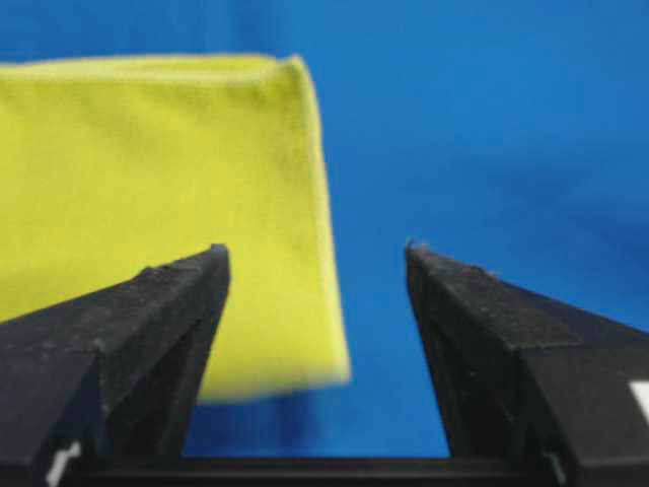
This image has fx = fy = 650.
the point at (588, 100) depth from viewpoint: 24.6 centimeters
dist the point at (21, 217) to the point at (186, 131): 6.1 centimeters
measured depth of the point at (601, 79): 24.9 centimeters
the point at (203, 412) camera range: 20.3 centimeters
